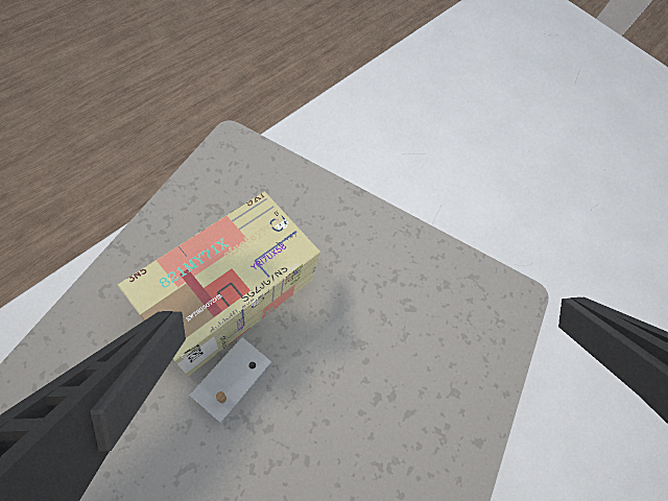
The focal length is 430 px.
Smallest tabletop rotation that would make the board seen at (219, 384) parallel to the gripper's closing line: 51°
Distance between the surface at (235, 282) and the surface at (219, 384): 9 centimeters
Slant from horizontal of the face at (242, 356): 0°
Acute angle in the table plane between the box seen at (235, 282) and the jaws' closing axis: 40°
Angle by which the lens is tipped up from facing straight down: 27°
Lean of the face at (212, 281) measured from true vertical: 90°
